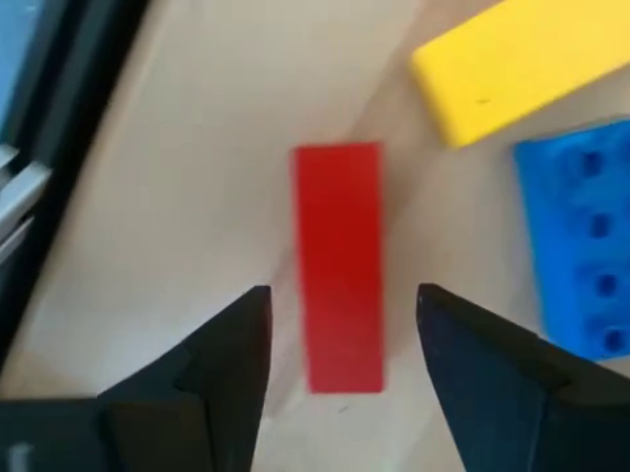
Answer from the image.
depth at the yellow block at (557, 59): 10.1cm.
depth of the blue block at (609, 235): 10.9cm.
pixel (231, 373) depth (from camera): 6.9cm.
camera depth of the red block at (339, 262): 11.7cm.
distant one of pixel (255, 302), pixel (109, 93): Pixel (109, 93).
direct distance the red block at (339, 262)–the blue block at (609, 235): 7.0cm.
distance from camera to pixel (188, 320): 13.6cm.
